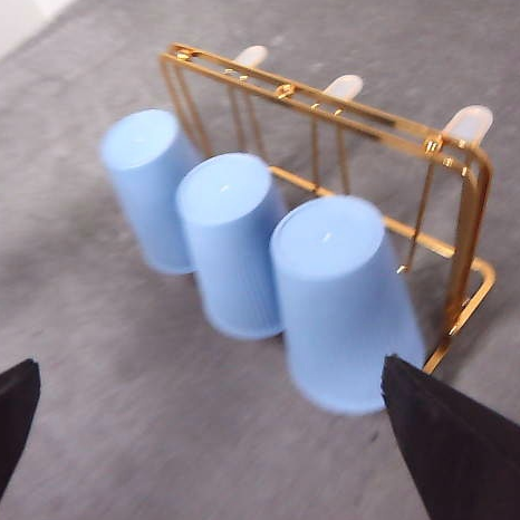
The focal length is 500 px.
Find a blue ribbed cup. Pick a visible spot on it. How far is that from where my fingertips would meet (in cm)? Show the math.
Where the fingertips would meet: at (214, 374), depth ≈ 12.3 cm
Blue ribbed cup: at (230, 204), depth ≈ 28.1 cm
Forward = object depth - fingertip depth = 28.1 - 12.3 = 15.8 cm
Right of the fingertips ≈ 1.0 cm
Down from the fingertips ≈ -5.7 cm
Straight-line distance = sqrt(forward^2 + right^2 + down^2) = sqrt(15.8^2 + 1.0^2 + (-5.7)^2) = 16.8 cm
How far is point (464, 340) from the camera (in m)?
0.345
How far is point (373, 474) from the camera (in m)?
0.316
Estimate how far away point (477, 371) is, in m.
0.332
